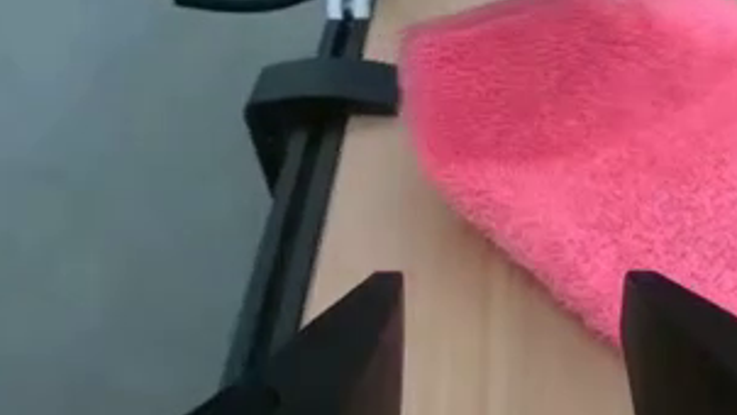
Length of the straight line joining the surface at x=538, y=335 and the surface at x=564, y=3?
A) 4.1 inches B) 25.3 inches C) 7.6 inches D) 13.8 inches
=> A
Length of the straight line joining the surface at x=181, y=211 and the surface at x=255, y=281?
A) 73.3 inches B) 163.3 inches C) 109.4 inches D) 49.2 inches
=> D
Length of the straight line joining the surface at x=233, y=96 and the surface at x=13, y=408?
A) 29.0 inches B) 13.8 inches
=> A
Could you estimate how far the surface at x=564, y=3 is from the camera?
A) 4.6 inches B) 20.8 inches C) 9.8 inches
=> C
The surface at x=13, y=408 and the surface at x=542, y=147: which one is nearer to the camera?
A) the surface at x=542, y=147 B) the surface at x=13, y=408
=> A
